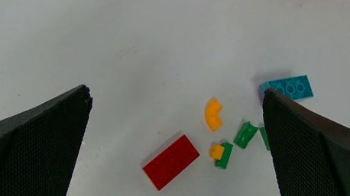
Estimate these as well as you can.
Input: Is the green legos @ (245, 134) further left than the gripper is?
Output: No
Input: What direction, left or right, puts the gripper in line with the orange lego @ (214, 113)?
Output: Right
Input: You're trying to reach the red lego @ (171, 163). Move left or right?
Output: Left
